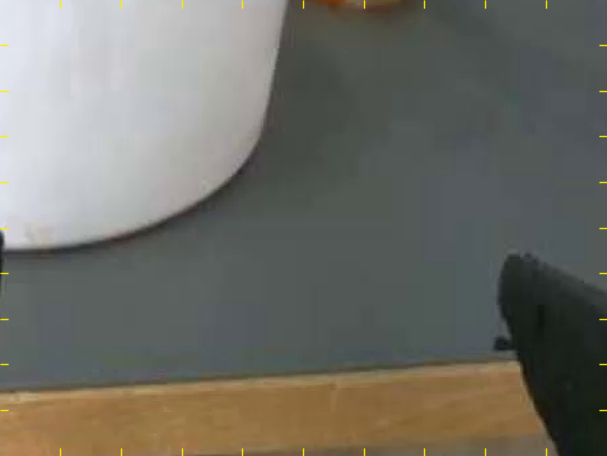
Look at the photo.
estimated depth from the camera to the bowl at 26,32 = 18 centimeters.
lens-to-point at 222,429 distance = 21 centimeters.
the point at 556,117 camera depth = 34 centimeters.
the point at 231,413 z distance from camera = 20 centimeters.
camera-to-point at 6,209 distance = 21 centimeters.
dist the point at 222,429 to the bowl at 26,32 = 11 centimeters.
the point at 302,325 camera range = 22 centimeters.
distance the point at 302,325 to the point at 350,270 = 3 centimeters.
